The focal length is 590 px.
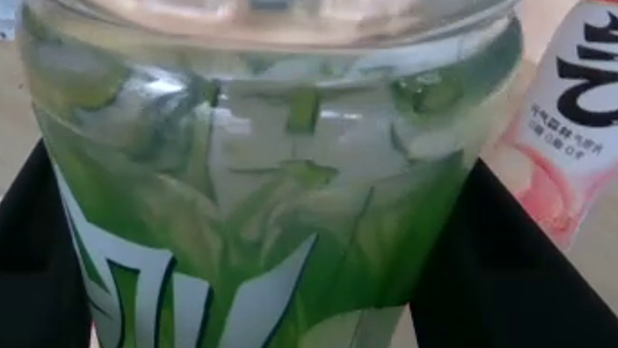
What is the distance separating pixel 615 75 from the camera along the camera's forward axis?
0.953 ft

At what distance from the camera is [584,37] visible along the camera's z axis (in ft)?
0.974

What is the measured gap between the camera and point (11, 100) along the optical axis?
34.5cm

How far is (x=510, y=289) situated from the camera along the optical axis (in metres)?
0.085

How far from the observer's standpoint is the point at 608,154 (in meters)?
0.312

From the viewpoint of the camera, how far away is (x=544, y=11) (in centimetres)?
61.2

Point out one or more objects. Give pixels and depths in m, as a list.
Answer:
- pink-labelled bottle (611, 86): 0.293 m
